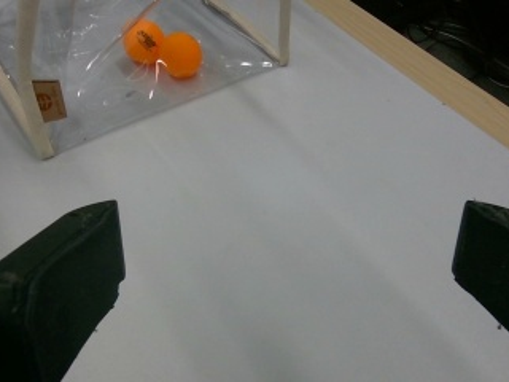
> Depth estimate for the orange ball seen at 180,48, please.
0.317 meters.
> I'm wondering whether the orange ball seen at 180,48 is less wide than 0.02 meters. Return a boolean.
False
